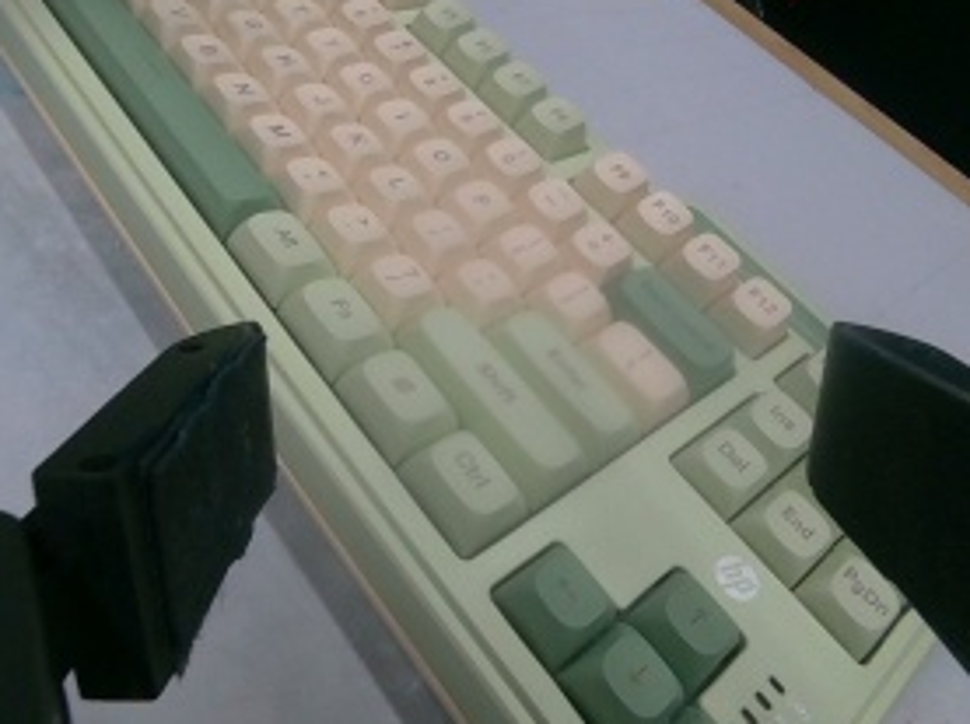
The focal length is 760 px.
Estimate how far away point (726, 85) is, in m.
0.395
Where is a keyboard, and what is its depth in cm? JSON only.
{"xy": [548, 351], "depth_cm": 17.8}
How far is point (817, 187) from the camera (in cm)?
35.0
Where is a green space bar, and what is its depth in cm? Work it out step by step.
Pixel: (218, 176)
Edge pixels: (122, 109), (173, 71)
Size in the image = √((173 - 122)² + (109 - 71)²) = 64 px
Actual size ≈ 1.6 cm
Distance from the camera = focal length × actual size / size in the image = 760 × 1.6 / 64 = 19.0 cm
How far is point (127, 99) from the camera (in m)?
0.198
